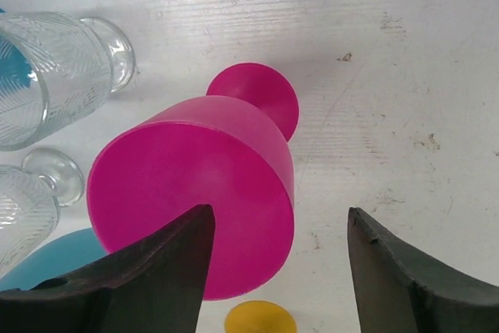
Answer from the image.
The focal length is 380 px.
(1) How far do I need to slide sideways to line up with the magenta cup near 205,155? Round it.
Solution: 3 cm left.
